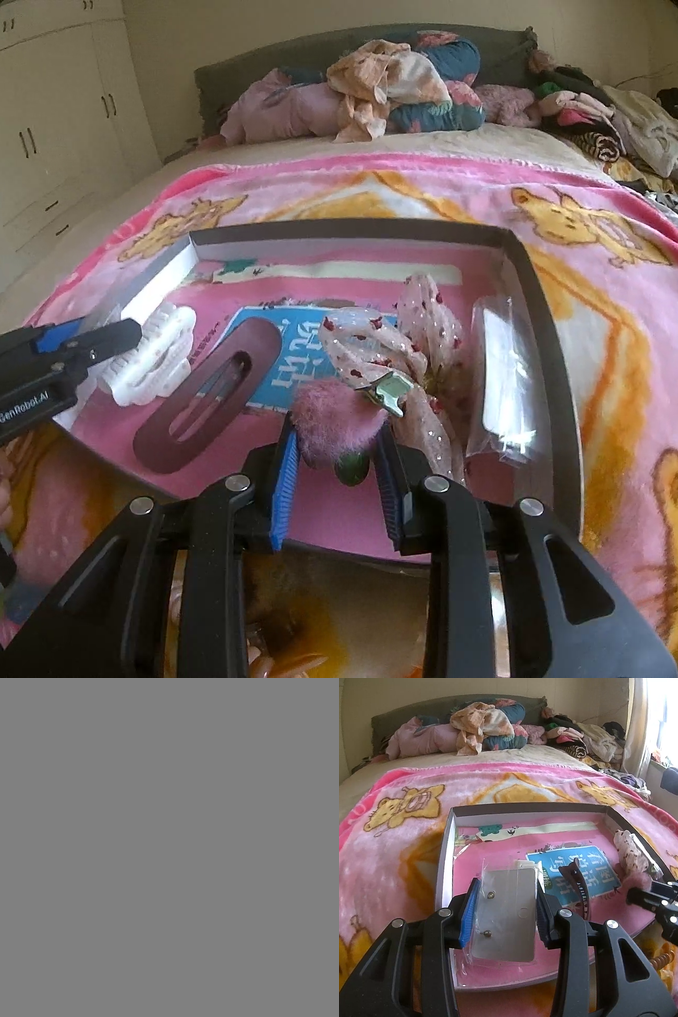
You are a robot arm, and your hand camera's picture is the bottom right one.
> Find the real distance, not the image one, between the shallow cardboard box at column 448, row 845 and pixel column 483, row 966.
13.9 cm.
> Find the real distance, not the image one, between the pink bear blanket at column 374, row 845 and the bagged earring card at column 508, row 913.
25.6 cm.
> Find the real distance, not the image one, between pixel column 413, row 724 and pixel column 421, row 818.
165.5 cm.
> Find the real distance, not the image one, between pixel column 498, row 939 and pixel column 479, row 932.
1.3 cm.
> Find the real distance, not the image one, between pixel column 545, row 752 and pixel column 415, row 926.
114.9 cm.
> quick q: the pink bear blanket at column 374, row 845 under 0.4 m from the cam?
Yep.
